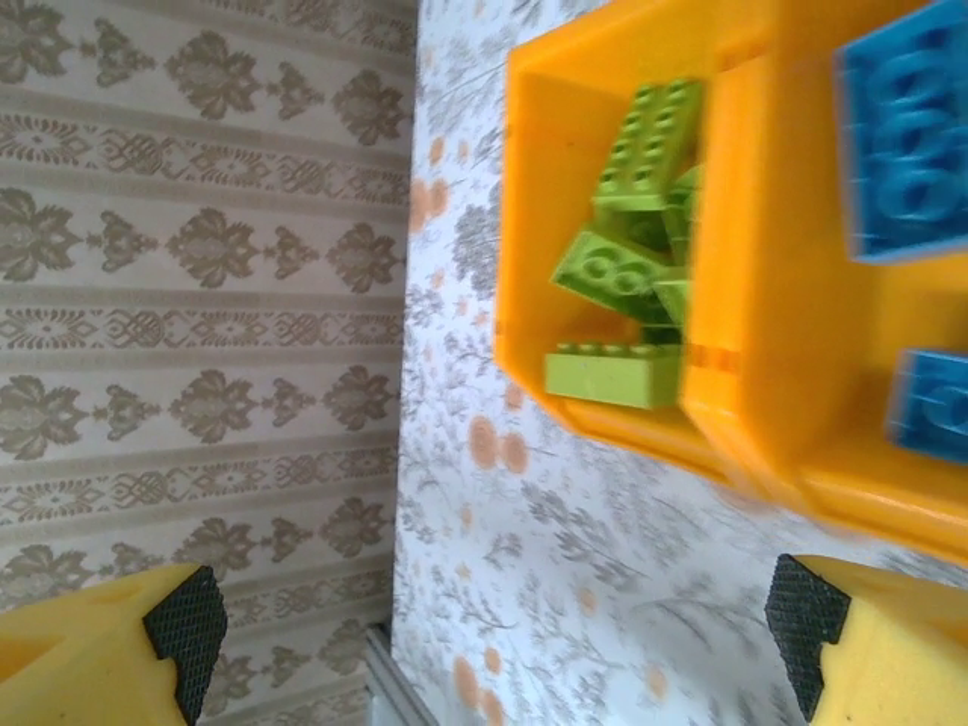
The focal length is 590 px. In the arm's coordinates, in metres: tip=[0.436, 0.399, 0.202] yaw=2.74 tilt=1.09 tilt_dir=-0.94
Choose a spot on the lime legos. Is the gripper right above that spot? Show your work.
Lime legos: at (628, 273)
Spot straight below the gripper: (909, 490)
Offset right in the picture ≈ -0.108 m
Offset up in the picture ≈ 0.080 m
Picture right, in the arm's axes = (cos(yaw), sin(yaw)) = (cos(2.74), sin(2.74)) = (-0.920, 0.391)
Picture up, in the arm's axes = (-sin(yaw), cos(yaw)) = (-0.391, -0.920)
Move = offset right × picture right + offset up × picture up = -0.108 × (-0.920, 0.391) + 0.080 × (-0.391, -0.920) = (0.068, -0.116) m
Target = tip + move = (0.436, 0.399) + (0.068, -0.116) = (0.504, 0.283) m
Length of the move = √(0.068² + (-0.116)²) = 0.134 m
Lined up (within 0.02 m)? 0.134 ≥ 0.02, so no
